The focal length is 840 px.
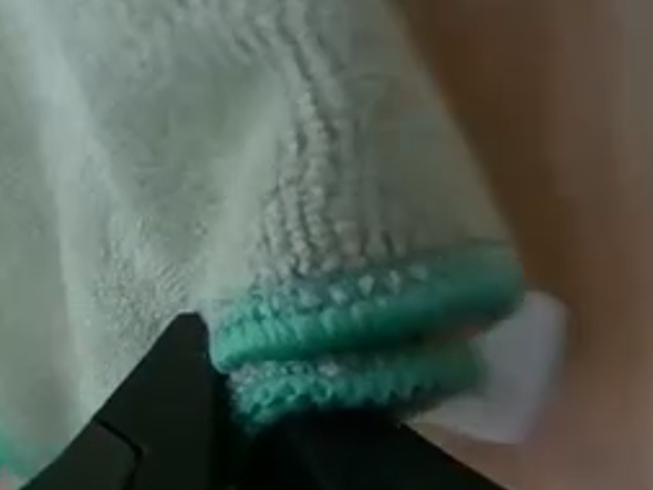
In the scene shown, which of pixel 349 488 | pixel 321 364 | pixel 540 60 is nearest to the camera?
pixel 349 488

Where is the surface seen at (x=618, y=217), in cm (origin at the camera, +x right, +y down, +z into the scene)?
(4.5, -0.4, 14.4)

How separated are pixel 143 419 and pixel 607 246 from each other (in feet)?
0.313

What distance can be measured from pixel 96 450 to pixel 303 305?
1.19 inches

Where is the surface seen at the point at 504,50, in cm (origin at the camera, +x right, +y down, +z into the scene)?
(2.8, -3.2, 14.2)

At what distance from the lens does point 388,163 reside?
0.103m

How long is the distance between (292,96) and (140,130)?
0.025 metres

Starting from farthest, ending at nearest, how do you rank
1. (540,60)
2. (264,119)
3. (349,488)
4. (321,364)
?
(540,60) → (264,119) → (321,364) → (349,488)

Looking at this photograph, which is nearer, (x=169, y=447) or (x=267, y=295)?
(x=169, y=447)

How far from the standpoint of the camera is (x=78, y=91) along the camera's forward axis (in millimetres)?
120

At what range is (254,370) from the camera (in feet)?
0.284

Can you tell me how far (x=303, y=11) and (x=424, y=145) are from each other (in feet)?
0.077

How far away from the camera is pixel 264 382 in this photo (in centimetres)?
8.4

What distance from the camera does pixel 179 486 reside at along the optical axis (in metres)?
0.063

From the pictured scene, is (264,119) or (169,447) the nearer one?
(169,447)

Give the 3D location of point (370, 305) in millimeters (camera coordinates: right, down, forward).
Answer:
(4, 6, 92)

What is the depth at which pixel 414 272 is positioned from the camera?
96 millimetres

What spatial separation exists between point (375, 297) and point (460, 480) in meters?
0.028

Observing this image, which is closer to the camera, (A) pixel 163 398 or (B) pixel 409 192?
(A) pixel 163 398

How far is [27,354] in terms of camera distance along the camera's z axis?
0.471 feet

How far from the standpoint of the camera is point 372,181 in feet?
0.331

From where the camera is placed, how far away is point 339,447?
7.2 centimetres

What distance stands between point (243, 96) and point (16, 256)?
0.057 metres
